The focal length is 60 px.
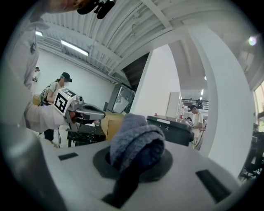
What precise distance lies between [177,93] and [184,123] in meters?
1.367

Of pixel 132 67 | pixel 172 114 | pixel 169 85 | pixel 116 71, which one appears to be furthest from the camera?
pixel 116 71

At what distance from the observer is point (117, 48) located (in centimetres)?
144.2

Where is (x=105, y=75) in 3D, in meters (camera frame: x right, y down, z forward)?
(-1.273, -1.371, 2.547)

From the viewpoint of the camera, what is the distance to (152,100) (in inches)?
42.62

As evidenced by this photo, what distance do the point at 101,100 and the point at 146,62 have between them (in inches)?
105.40

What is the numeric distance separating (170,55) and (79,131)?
10.225 ft

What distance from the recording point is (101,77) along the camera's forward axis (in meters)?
2.756

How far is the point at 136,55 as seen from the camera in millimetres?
1293

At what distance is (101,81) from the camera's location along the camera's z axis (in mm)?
2773

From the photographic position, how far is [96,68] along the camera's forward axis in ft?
7.770

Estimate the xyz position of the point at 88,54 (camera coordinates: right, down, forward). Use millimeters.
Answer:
(-1409, -1578, 1338)

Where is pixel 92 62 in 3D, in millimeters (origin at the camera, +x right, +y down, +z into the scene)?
(-1874, -1973, 2199)

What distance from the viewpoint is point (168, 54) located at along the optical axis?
1.575m

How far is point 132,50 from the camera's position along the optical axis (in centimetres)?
121.4

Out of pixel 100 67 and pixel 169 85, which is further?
pixel 100 67

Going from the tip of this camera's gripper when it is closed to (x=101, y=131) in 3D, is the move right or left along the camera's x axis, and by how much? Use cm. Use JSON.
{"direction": "left", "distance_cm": 48.2}

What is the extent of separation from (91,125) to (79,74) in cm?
275.8

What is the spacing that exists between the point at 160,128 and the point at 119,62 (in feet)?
6.852

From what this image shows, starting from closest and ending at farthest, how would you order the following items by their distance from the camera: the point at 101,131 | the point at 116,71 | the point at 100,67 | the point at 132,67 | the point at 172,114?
the point at 101,131 → the point at 172,114 → the point at 132,67 → the point at 116,71 → the point at 100,67

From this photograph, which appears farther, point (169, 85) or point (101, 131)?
point (169, 85)

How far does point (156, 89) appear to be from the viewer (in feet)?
3.785

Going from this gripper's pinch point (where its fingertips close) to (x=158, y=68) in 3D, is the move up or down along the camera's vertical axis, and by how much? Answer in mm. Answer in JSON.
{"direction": "up", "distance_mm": 833}

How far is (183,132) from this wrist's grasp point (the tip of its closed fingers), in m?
0.590

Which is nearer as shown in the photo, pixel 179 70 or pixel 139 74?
pixel 139 74

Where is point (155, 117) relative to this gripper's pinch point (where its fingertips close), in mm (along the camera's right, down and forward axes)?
(227, 72, 489)

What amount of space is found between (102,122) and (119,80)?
2.372 meters
